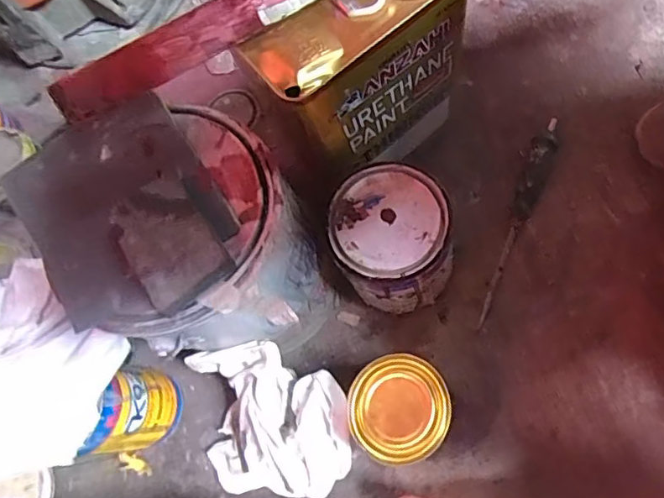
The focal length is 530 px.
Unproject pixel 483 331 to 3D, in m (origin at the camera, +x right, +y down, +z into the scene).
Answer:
(0.147, 0.078, 0.502)

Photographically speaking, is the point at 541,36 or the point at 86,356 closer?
the point at 86,356

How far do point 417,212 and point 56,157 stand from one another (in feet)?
0.843

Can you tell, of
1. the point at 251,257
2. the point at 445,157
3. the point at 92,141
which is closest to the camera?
the point at 251,257

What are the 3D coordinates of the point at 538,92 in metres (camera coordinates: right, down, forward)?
(0.233, -0.175, 0.554)

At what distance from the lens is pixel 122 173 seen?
1.279 ft

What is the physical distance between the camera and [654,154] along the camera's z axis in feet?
1.601

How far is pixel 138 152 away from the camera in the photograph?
0.389 m

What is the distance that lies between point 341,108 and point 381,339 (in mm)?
245

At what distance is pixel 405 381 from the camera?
15.16 inches

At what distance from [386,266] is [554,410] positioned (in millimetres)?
217

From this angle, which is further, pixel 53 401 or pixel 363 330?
pixel 363 330

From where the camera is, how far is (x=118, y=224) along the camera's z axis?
362 mm

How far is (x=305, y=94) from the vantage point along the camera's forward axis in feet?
1.091

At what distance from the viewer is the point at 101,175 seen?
390mm

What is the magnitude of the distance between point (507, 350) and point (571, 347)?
0.060 metres

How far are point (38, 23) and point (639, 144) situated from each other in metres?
0.685

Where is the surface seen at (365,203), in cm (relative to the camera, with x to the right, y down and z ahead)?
(2.9, -3.8, 42.9)

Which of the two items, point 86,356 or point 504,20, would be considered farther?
point 504,20

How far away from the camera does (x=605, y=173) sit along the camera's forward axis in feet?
1.680

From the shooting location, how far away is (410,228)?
416 millimetres

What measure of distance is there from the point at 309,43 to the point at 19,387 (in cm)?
30.1

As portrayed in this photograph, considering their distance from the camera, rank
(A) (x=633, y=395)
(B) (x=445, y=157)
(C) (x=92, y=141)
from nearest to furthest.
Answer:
(C) (x=92, y=141) → (A) (x=633, y=395) → (B) (x=445, y=157)
